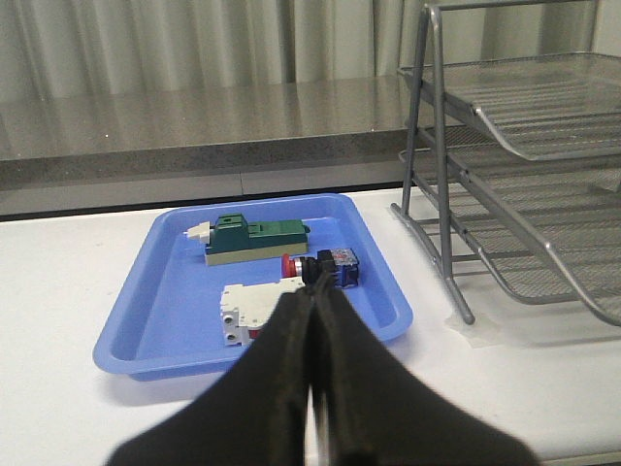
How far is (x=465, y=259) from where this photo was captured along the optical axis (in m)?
0.502

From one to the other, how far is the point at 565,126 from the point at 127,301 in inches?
17.50

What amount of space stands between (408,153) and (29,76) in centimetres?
106.9

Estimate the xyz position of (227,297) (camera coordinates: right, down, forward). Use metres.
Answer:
(-0.074, 0.076, 0.421)

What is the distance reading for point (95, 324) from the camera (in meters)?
0.464

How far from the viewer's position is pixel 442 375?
0.373m

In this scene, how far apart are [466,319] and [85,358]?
335mm

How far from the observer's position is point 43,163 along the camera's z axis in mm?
691

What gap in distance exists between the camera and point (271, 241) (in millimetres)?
551

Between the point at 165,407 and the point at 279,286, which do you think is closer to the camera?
the point at 165,407

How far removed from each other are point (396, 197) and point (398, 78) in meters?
0.562

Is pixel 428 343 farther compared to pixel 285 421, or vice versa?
pixel 428 343

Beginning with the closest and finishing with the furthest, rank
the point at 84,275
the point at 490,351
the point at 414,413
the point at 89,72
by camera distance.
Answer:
the point at 414,413
the point at 490,351
the point at 84,275
the point at 89,72

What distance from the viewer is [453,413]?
0.224 feet

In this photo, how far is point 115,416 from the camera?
355mm

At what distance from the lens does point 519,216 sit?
328 mm

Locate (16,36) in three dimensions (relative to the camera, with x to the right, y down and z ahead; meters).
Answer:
(-0.712, -0.421, 1.154)

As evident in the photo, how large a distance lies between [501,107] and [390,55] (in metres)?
0.740

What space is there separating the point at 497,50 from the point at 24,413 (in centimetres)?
131.9

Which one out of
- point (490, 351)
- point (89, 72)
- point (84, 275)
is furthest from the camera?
point (89, 72)

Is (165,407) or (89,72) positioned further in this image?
(89,72)

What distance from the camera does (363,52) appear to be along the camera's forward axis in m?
1.213

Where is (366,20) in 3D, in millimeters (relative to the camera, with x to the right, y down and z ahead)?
(136, -469, 1180)
